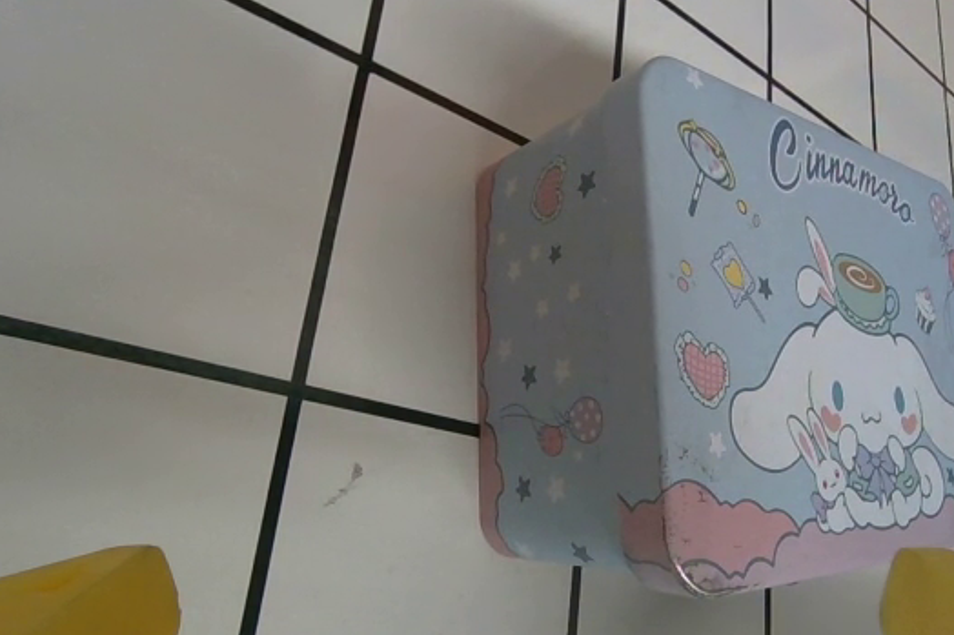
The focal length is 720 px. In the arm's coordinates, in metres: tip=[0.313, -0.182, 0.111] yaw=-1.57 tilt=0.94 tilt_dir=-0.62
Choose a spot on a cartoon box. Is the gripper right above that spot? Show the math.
Cartoon box: pixel (743, 317)
Spot straight below the gripper: (261, 548)
Offset right in the picture ~ 0.087 m
Offset up in the picture ~ 0.055 m
Picture right, in the arm's axes = (cos(yaw), sin(yaw)) = (cos(-1.57), sin(-1.57)) = (0.001, -1.000)
Picture up, in the arm's axes = (-sin(yaw), cos(yaw)) = (1.000, 0.001)
Move = offset right * picture right + offset up * picture up = 0.087 * (0.001, -1.000) + 0.055 * (1.000, 0.001) = (0.055, -0.087) m
New position = tip + move = (0.313, -0.182) + (0.055, -0.087) = (0.368, -0.269) m
Length of the move = sqrt(0.055**2 + (-0.087)**2) = 0.103 m
Lined up (within 0.02 m)? 0.103 >= 0.02, so no
